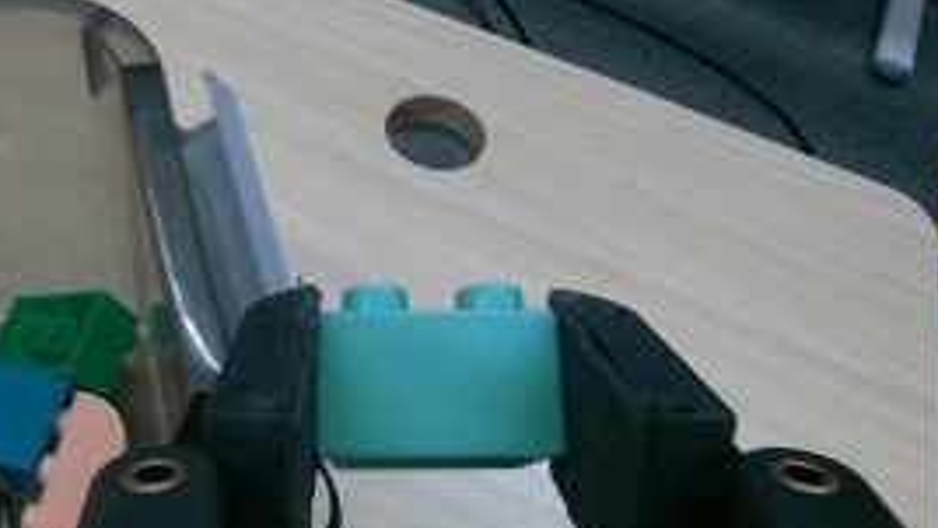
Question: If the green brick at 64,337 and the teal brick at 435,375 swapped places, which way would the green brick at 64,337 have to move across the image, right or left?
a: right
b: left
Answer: a: right

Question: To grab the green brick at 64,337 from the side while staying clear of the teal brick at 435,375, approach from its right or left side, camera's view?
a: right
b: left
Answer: b: left

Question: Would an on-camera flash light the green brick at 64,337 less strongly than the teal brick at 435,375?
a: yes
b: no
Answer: a: yes

